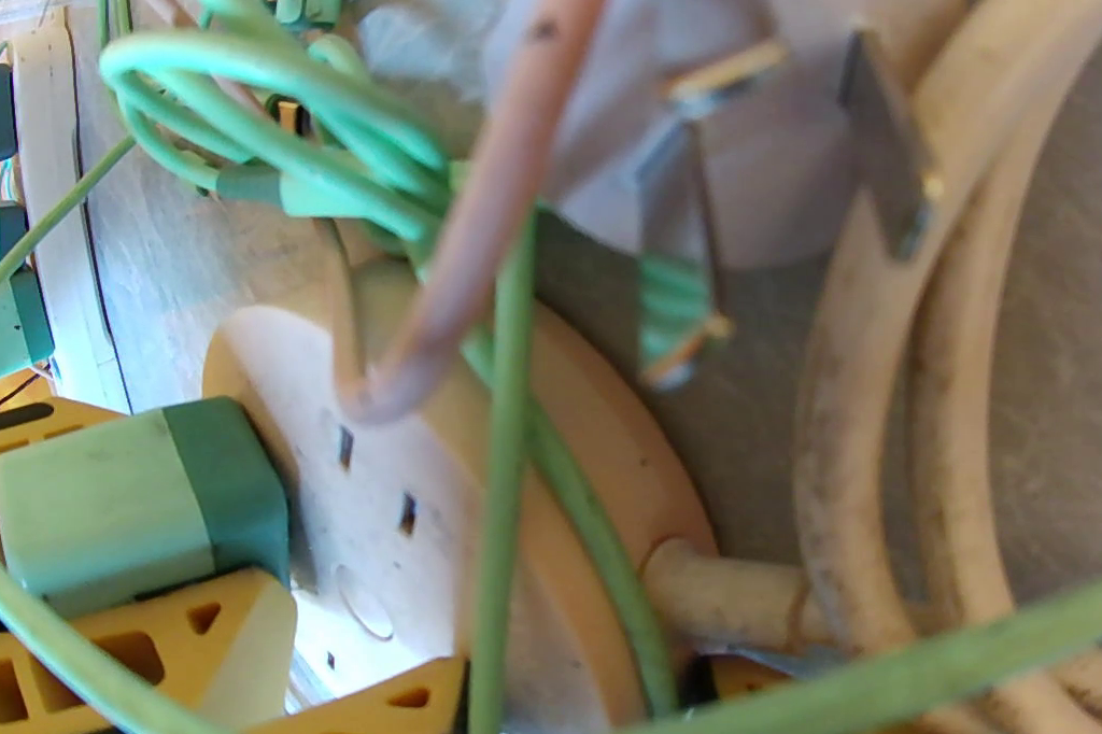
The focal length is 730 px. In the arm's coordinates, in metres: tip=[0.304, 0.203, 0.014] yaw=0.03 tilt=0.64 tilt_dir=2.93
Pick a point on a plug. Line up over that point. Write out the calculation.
Plug: pixel (136, 492)
Going straight down, the gripper lands at: (583, 662)
Offset right in the image ~ -0.054 m
Offset up in the image ~ 0.022 m
Image right, in the arm's axes = (cos(yaw), sin(yaw)) = (cos(0.03), sin(0.03)) = (1.000, 0.030)
Image up, in the arm's axes = (-sin(yaw), cos(yaw)) = (-0.030, 1.000)
Move = offset right * image right + offset up * image up = -0.054 * (1.000, 0.030) + 0.022 * (-0.030, 1.000) = (-0.055, 0.020) m
Goal = tip + move = (0.304, 0.203) + (-0.055, 0.020) = (0.249, 0.223) m
Distance to move = sqrt((-0.055)**2 + 0.020**2) = 0.059 m
Lined up before moving (within 0.02 m)? 0.059 >= 0.02, so no
